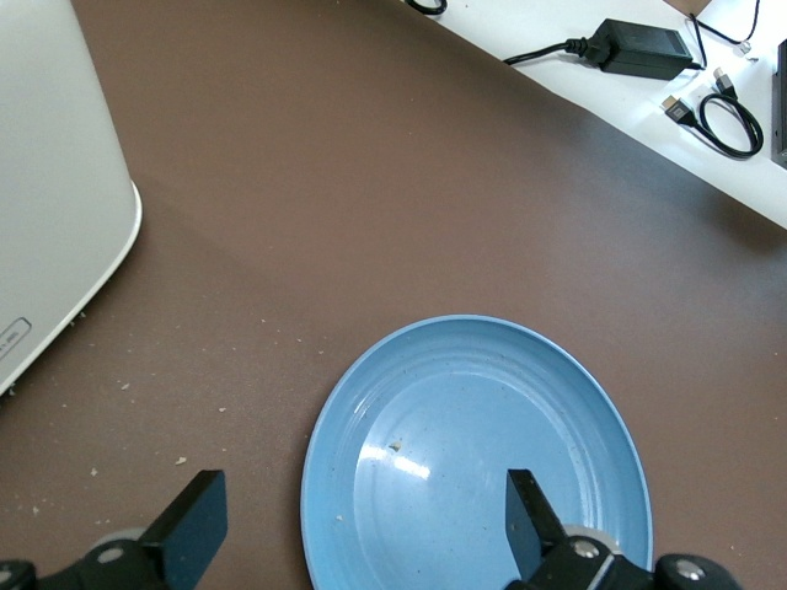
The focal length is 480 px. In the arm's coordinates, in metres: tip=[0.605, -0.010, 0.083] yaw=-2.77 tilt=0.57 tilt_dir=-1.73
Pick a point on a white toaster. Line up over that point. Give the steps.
White toaster: pixel (48, 184)
Where the gripper would land: (329, 486)
Offset right in the picture ~ -0.118 m
Offset up in the picture ~ 0.099 m
Picture right, in the arm's axes = (cos(yaw), sin(yaw)) = (cos(-2.77), sin(-2.77)) = (-0.932, -0.363)
Picture up, in the arm's axes = (-sin(yaw), cos(yaw)) = (0.363, -0.932)
Move = offset right * picture right + offset up * picture up = -0.118 * (-0.932, -0.363) + 0.099 * (0.363, -0.932) = (0.146, -0.049) m
Target = tip + move = (0.605, -0.010) + (0.146, -0.049) = (0.751, -0.059) m
Distance to move = sqrt(0.146**2 + (-0.049)**2) = 0.154 m
Lined up to begin with (within 0.02 m)? 0.154 >= 0.02, so no
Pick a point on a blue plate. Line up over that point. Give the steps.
Blue plate: pixel (481, 455)
Where the gripper would land: (329, 486)
Offset right in the picture ~ 0.090 m
Offset up in the picture ~ 0.015 m
Picture right, in the arm's axes = (cos(yaw), sin(yaw)) = (cos(-2.77), sin(-2.77)) = (-0.932, -0.363)
Picture up, in the arm's axes = (-sin(yaw), cos(yaw)) = (0.363, -0.932)
Move = offset right * picture right + offset up * picture up = 0.090 * (-0.932, -0.363) + 0.015 * (0.363, -0.932) = (-0.078, -0.047) m
Target = tip + move = (0.605, -0.010) + (-0.078, -0.047) = (0.527, -0.057) m
Distance to move = sqrt((-0.078)**2 + (-0.047)**2) = 0.091 m
Lined up to begin with (within 0.02 m)? 0.091 >= 0.02, so no
